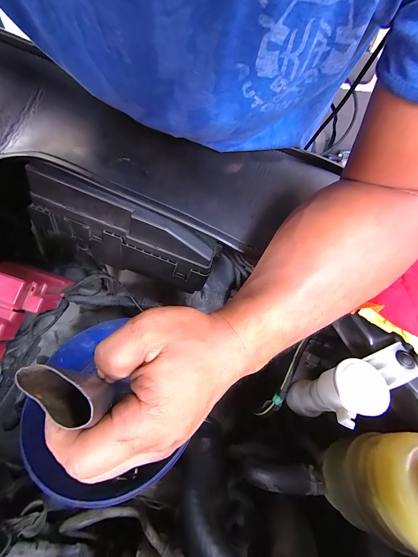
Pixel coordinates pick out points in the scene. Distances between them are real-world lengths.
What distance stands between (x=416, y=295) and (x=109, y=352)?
0.28 metres

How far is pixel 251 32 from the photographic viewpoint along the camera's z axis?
0.15m

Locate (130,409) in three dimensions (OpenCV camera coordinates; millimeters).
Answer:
(-41, 69, 120)

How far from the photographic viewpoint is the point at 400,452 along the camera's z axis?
0.17m

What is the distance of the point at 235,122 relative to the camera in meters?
0.21

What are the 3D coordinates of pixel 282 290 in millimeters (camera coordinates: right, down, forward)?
(55, 9, 169)

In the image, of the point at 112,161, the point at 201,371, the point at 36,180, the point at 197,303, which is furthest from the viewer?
the point at 197,303

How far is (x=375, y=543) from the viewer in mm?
243

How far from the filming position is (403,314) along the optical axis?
0.21 metres

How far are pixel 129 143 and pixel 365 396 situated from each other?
368mm

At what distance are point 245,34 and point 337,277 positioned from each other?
0.18 meters

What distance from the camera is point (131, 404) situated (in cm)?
12.2

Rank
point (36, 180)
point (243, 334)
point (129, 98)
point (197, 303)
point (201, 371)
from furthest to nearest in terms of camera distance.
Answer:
point (197, 303) > point (36, 180) > point (129, 98) > point (243, 334) > point (201, 371)

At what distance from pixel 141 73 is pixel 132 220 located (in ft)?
0.40

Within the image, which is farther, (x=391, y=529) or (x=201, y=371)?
(x=391, y=529)

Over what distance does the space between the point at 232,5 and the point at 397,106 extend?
0.12 metres

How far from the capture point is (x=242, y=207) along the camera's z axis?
28.9 cm

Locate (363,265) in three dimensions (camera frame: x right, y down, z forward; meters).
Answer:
(0.119, -0.010, 0.177)

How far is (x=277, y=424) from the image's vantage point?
413 mm

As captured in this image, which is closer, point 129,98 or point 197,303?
point 129,98

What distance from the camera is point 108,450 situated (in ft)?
0.37

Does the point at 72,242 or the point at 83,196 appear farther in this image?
the point at 72,242

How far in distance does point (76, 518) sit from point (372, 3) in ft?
1.81
